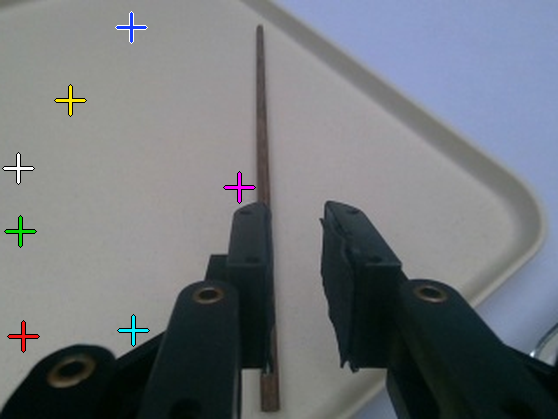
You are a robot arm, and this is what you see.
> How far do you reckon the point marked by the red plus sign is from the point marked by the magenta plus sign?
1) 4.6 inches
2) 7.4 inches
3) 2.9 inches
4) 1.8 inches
1)
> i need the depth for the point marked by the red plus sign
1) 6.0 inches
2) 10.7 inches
1)
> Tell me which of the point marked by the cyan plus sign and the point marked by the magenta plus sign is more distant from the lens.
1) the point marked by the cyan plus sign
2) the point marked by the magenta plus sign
2)
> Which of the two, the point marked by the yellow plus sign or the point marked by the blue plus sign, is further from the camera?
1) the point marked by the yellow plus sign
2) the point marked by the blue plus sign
2)
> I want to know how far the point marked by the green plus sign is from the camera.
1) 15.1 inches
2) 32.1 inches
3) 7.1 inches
3)
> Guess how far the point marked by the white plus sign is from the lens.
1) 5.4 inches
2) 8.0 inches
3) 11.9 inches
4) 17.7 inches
2)
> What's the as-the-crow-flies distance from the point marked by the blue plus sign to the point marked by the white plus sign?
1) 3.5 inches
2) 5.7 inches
2)
